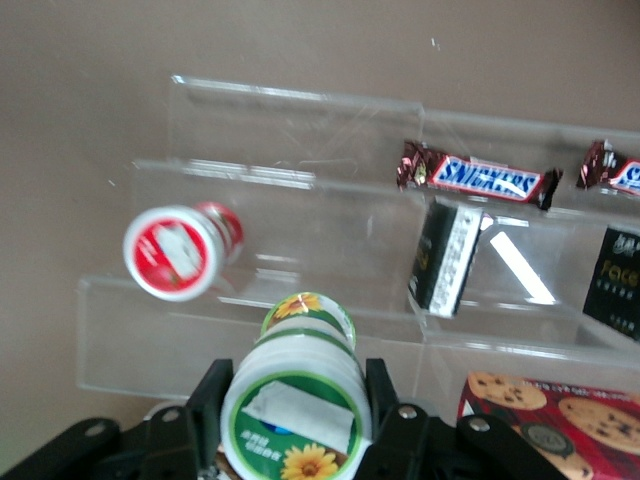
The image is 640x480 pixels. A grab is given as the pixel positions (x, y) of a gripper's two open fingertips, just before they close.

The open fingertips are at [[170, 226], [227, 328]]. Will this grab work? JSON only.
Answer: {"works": false, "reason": "finger_hits_object"}

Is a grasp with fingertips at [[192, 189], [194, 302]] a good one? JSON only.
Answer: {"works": true}

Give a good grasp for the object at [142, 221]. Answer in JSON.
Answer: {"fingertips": [[162, 193], [214, 300]]}

